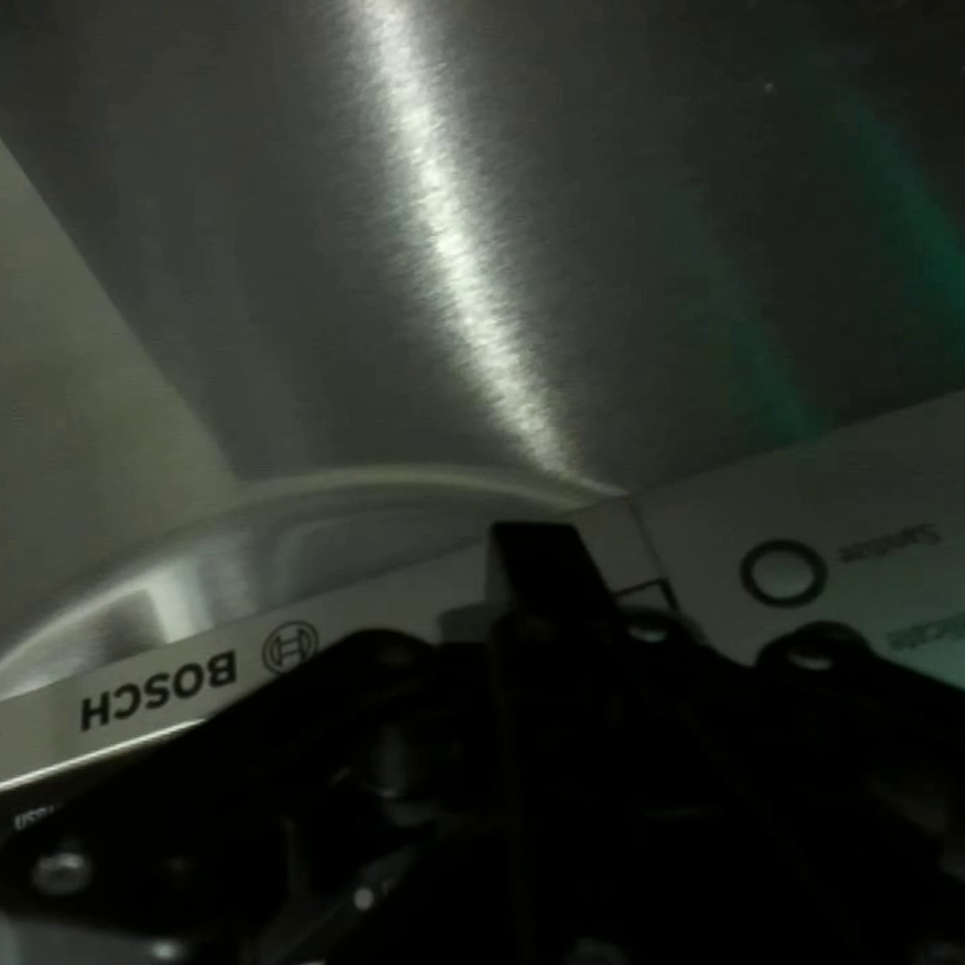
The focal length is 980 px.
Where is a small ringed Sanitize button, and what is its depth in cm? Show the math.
Pixel: (784, 574)
Edges: (777, 607), (788, 540)
Size in pixels = √((788 - 777)² + (607 - 540)²) = 68 px
Real size ≈ 1.2 cm
Distance from the camera = focal length × real size / size in pixels = 980 × 1.2 / 68 = 17.3 cm
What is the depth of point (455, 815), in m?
0.126
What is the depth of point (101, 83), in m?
0.492
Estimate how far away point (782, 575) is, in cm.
16.5
